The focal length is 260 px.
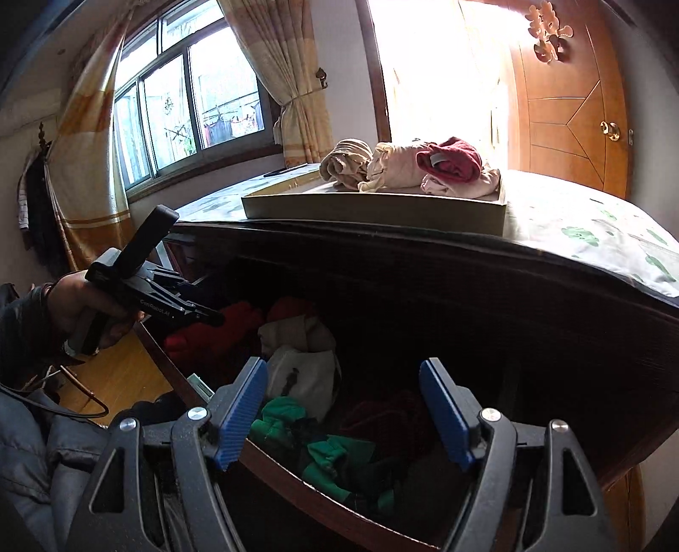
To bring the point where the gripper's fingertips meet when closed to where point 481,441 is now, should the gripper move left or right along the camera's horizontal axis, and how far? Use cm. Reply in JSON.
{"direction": "right", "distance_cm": 4.6}

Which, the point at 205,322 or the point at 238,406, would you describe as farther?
the point at 205,322

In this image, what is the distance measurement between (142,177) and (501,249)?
2555 millimetres

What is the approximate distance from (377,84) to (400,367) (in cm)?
144.9

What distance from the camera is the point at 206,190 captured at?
1.508 metres

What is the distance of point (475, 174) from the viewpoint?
0.236 metres

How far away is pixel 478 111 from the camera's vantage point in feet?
3.739

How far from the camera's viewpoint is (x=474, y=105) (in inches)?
44.28

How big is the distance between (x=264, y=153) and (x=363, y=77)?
2.357 ft

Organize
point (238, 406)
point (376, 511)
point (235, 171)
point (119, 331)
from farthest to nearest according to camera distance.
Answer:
point (235, 171)
point (119, 331)
point (376, 511)
point (238, 406)

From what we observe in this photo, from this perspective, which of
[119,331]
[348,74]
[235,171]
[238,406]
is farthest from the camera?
[235,171]

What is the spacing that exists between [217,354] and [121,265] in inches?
6.75

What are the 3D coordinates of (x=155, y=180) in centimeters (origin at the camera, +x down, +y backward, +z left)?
(-90.1, -157.6, 149.3)

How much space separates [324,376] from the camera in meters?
0.262

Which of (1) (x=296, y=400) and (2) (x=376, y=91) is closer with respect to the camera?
(1) (x=296, y=400)

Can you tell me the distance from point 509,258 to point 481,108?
1627 mm

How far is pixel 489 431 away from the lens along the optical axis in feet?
0.230

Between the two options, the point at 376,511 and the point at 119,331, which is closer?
the point at 376,511

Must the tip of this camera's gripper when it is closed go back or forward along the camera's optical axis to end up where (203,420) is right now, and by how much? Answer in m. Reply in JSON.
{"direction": "back", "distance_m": 0.055}

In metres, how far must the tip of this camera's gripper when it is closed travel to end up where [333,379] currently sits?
0.149

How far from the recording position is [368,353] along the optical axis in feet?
0.978

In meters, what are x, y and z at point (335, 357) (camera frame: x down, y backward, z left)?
(0.072, -0.289, 0.007)

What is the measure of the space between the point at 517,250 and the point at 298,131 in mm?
1368

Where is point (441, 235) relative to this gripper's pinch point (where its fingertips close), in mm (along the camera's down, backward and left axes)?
(-77, -43, -68)

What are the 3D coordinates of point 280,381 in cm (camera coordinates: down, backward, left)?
(9.0, -25.3, 6.3)

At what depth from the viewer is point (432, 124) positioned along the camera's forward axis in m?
1.246

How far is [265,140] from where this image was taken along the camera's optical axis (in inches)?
52.18
